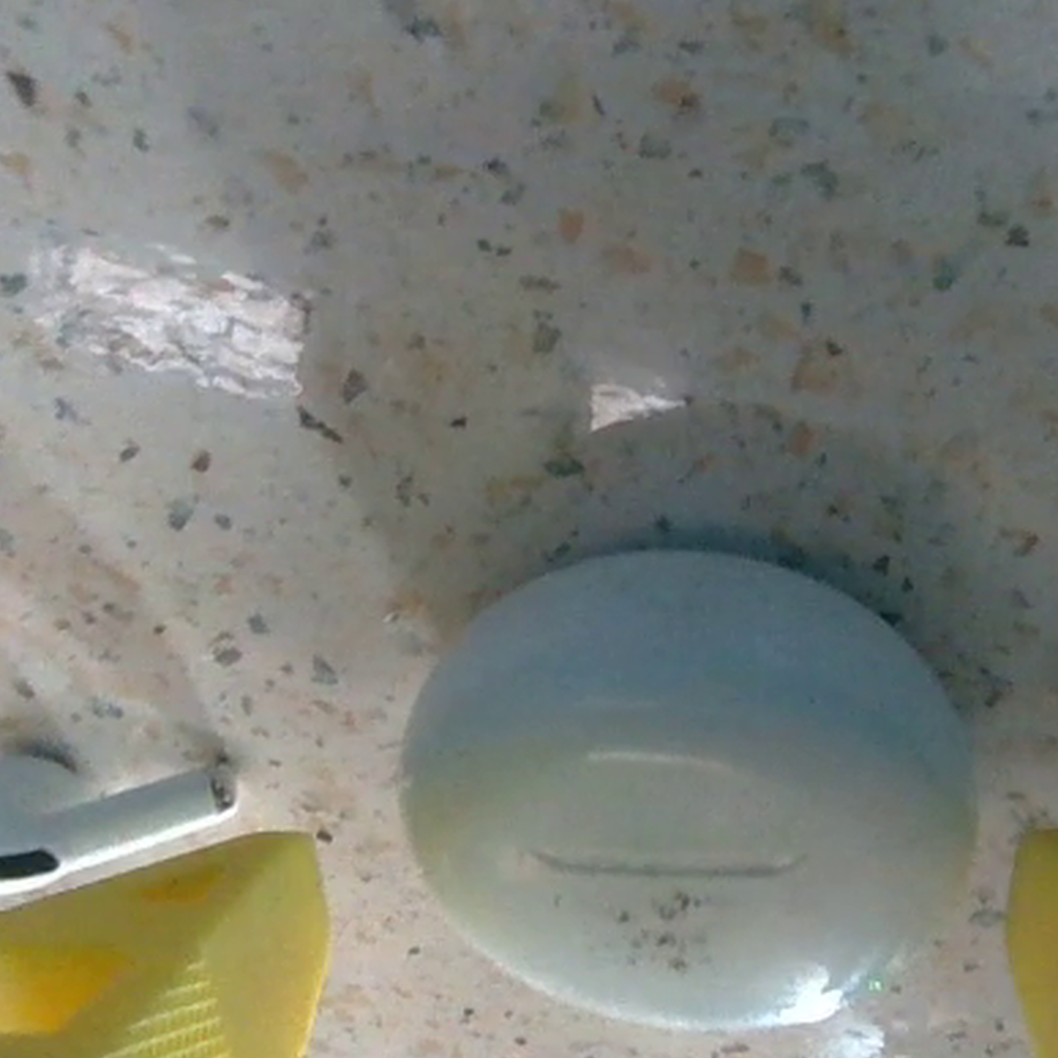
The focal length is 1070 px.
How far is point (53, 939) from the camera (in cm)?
7.1
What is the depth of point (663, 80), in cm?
7.1
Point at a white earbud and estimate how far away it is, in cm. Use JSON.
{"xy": [72, 819], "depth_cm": 10.8}
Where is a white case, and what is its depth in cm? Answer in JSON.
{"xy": [685, 781], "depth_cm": 7.8}
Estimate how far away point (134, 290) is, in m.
0.084
